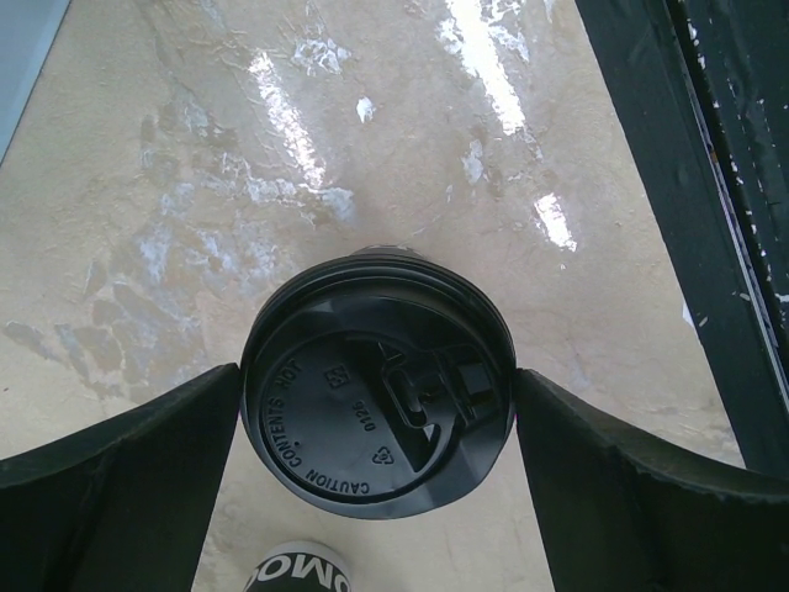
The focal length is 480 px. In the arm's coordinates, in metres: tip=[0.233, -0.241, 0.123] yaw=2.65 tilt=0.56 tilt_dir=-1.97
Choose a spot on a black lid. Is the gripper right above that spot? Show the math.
Black lid: pixel (379, 360)
Spot straight below the gripper: (375, 379)
Gap right in the picture ≈ 0.002 m
Gap up in the picture ≈ 0.010 m
Picture right, in the arm's axes = (cos(yaw), sin(yaw)) = (cos(2.65), sin(2.65)) = (-0.882, 0.472)
Picture up, in the arm's axes = (-sin(yaw), cos(yaw)) = (-0.472, -0.882)
Move = gap right · picture right + gap up · picture up = 0.002 · (-0.882, 0.472) + 0.010 · (-0.472, -0.882) = (-0.006, -0.008) m
New position = tip + move = (0.233, -0.241) + (-0.006, -0.008) = (0.227, -0.249) m
Distance to move = √((-0.006)² + (-0.008)²) = 0.010 m
Lined up (within 0.02 m)? 0.010 < 0.02, so yes
